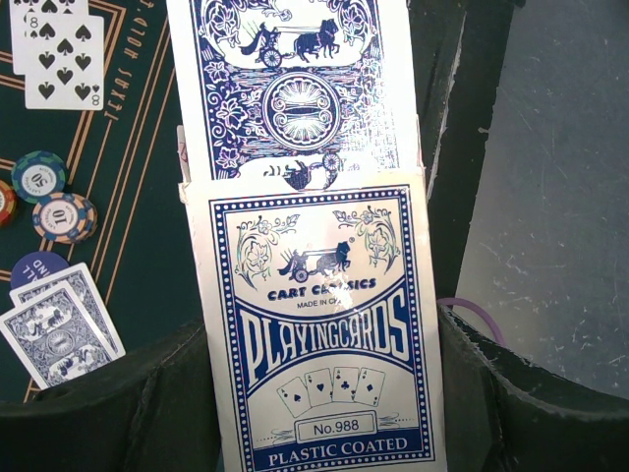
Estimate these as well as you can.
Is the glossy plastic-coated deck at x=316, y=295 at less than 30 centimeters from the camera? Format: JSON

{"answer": true}

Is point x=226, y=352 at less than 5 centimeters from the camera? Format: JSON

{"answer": false}

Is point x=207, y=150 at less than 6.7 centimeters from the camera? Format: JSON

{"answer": false}

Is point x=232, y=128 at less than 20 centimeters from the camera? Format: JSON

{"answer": true}

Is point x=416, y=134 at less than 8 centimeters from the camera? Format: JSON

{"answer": false}

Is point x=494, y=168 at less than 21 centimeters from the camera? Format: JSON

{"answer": false}

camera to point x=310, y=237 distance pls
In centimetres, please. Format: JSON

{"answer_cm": 11.4}

